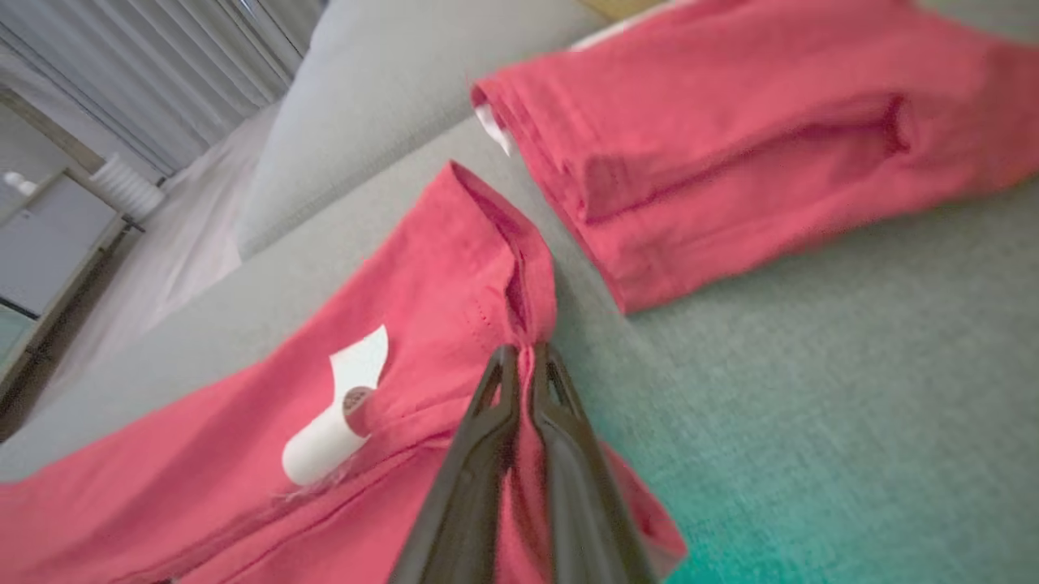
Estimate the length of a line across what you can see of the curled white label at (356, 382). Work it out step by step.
True span ≈ 5.4 cm
Edge pixels: (304, 486), (385, 327)
Span in the image = √((385 - 304)² + (486 - 327)²) = 178 px
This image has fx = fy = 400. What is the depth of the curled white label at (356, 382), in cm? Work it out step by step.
Distance = focal length × true span / span in the image = 400 × 5.4 / 178 = 12.1 cm
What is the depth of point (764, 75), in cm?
12.5
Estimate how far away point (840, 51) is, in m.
0.124
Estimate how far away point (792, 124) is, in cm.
10.7
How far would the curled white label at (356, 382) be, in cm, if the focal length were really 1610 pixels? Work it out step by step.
Distance = focal length × true span / span in the image = 1610 × 5.4 / 178 = 48.8 cm
